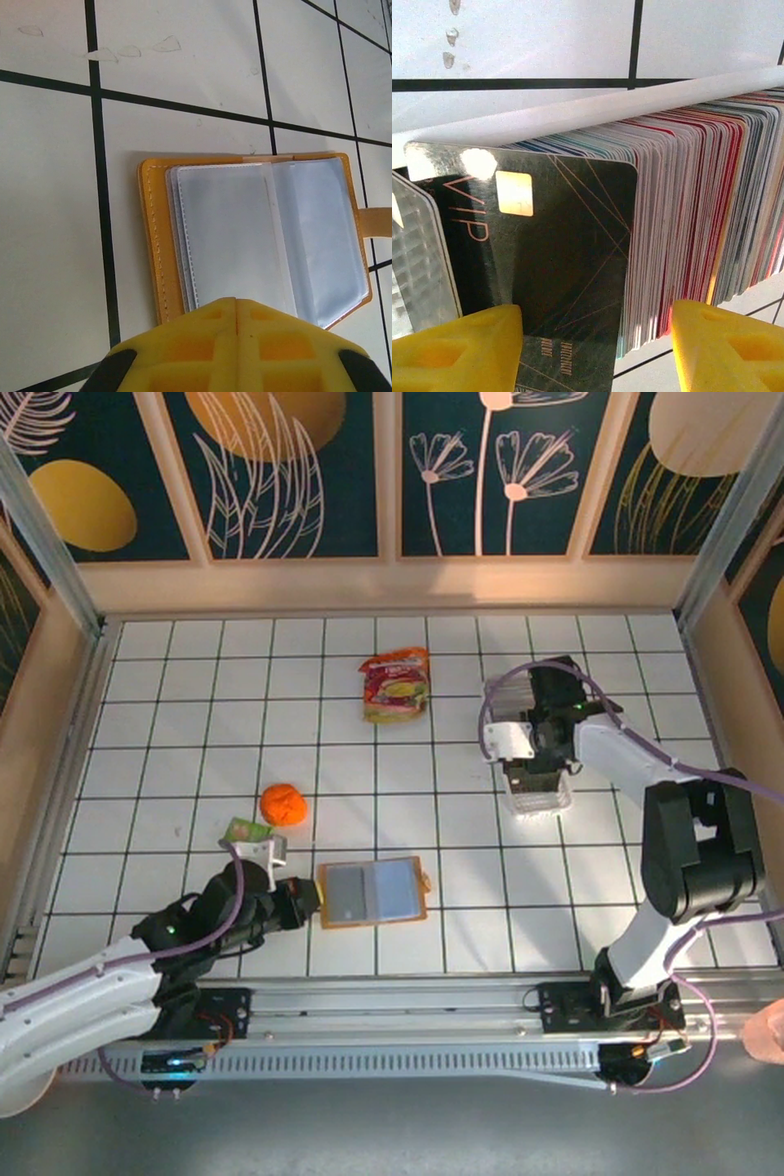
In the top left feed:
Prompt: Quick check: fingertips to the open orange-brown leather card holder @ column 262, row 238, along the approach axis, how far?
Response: That'd be 64 millimetres.

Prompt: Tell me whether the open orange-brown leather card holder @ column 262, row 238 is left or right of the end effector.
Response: From what I can see, right.

